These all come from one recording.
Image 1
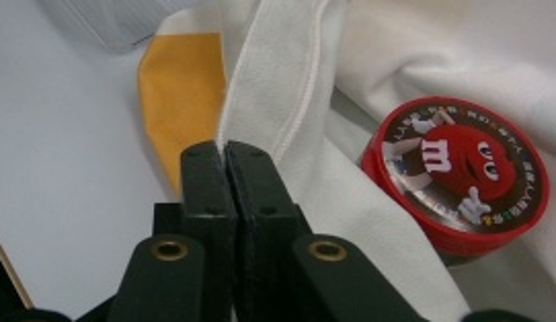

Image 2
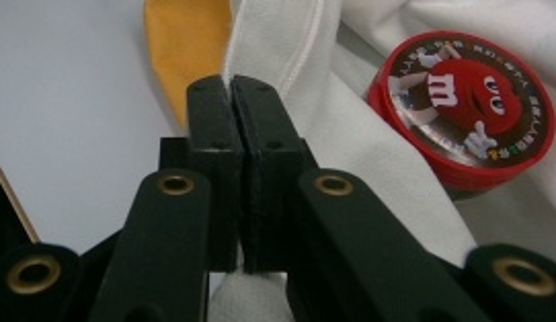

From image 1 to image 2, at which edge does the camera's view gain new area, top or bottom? Bottom
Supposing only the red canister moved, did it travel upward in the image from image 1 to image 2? Yes
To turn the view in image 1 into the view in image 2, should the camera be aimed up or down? Down
